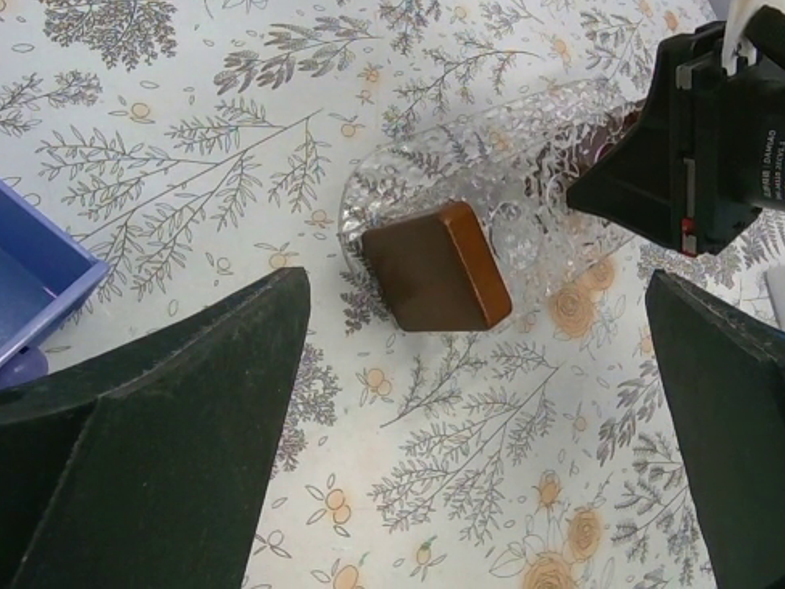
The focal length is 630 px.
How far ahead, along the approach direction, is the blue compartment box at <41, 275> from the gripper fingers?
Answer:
0.057 metres forward.
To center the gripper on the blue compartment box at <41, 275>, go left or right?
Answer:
For the blue compartment box at <41, 275>, it's left.
